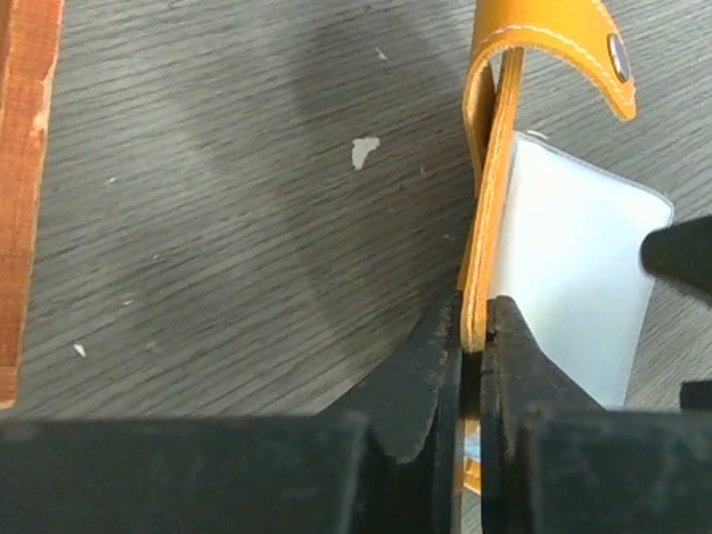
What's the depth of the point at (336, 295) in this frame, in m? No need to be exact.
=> 0.19
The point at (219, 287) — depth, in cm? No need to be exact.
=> 17
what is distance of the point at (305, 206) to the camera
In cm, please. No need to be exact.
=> 18
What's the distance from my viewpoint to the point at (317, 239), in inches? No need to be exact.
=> 7
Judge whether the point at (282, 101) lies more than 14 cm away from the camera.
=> Yes
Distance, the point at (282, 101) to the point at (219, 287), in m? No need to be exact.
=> 0.05
